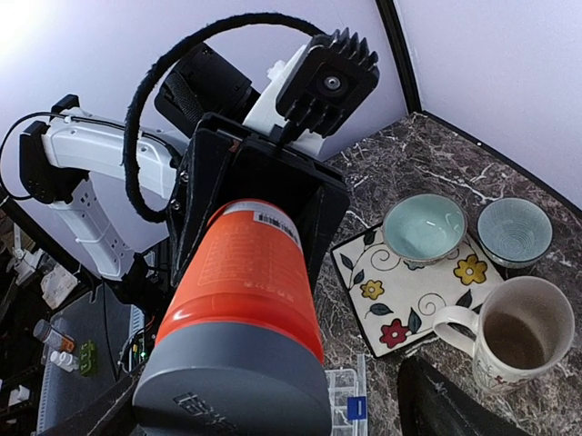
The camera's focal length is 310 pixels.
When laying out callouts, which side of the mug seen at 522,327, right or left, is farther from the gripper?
right
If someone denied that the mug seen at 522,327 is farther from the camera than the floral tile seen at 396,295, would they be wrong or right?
right
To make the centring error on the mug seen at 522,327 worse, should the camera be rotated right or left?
left
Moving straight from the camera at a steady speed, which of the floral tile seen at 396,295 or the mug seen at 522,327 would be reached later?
the floral tile
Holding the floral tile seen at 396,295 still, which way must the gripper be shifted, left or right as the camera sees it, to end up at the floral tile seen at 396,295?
right
